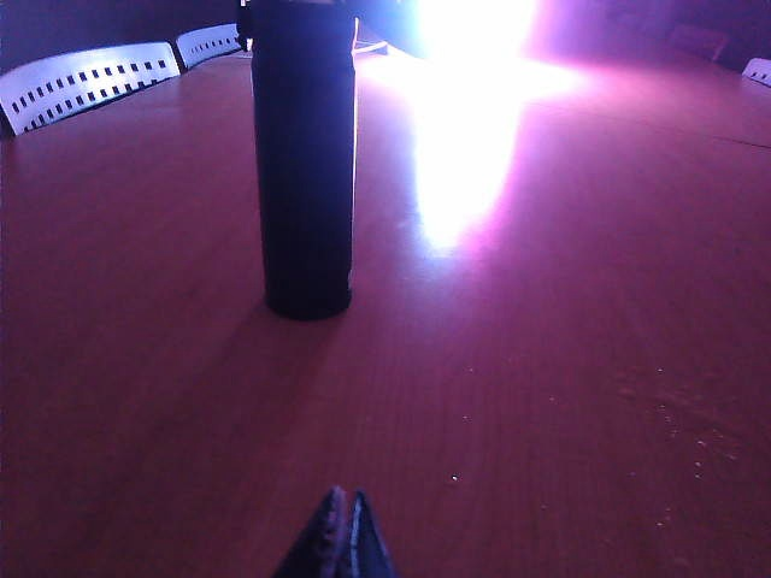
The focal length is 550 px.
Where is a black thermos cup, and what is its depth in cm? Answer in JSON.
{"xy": [304, 77], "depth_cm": 29.6}
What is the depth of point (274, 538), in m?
0.229
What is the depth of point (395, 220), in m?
0.506
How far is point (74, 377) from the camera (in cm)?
31.0
